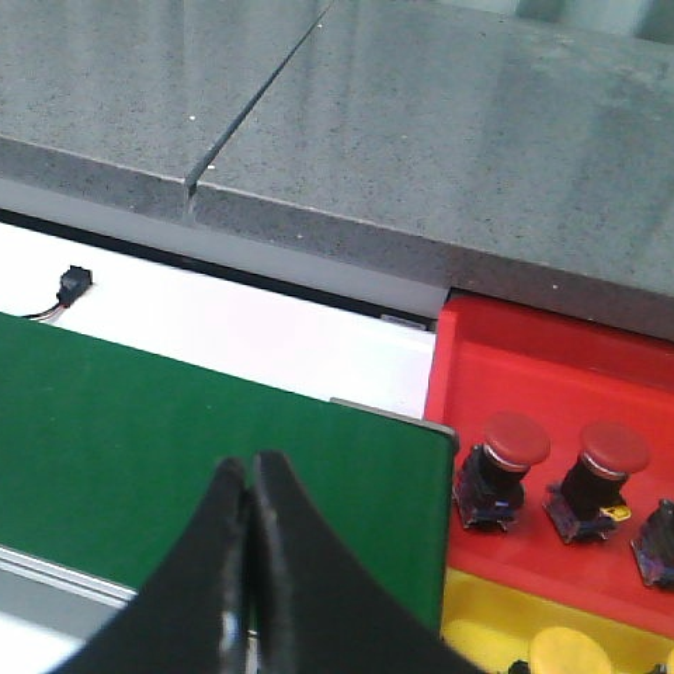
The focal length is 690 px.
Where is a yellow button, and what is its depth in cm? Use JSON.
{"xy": [560, 649], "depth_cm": 31.0}
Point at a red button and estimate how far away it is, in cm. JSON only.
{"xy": [612, 445], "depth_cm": 40.0}
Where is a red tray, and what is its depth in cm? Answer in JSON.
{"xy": [569, 372], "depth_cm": 55.8}
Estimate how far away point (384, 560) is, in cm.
34.6
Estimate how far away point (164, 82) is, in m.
0.708
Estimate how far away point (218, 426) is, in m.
0.401
